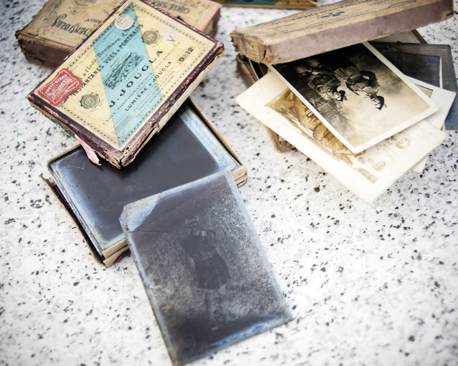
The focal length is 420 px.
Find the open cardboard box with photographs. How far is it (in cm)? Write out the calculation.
Position in the image: (132, 183)
Edge pixels: (68, 212), (221, 137)
Apparent size = sqrt((221 - 68)^2 + (212 - 137)^2) = 170 px
True size: about 14.0 cm
Distance from the camera = focal length * true size / apparent size = 420 * 14.0 / 170 = 34.6 cm
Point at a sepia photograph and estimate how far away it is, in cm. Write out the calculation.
Position in the image: (329, 148)
Edge pixels: (236, 98), (410, 168)
Apparent size = sqrt((410 - 236)^2 + (168 - 98)^2) = 188 px
True size: about 15.0 cm
Distance from the camera = focal length * true size / apparent size = 420 * 15.0 / 188 = 33.5 cm
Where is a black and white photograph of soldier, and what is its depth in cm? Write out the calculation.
Position in the image: (357, 94)
Edge pixels: (270, 65), (424, 117)
Apparent size = sqrt((424 - 270)^2 + (117 - 65)^2) = 163 px
True size: about 13.6 cm
Distance from the camera = focal length * true size / apparent size = 420 * 13.6 / 163 = 35.0 cm
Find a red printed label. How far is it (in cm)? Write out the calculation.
Position in the image: (60, 87)
Edge pixels: (44, 98), (75, 76)
Apparent size = sqrt((75 - 44)^2 + (98 - 76)^2) = 38 px
True size: about 3.2 cm
Distance from the camera = focal length * true size / apparent size = 420 * 3.2 / 38 = 35.4 cm
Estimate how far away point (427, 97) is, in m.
0.347
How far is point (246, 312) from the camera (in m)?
0.310
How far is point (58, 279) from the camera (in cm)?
34.7
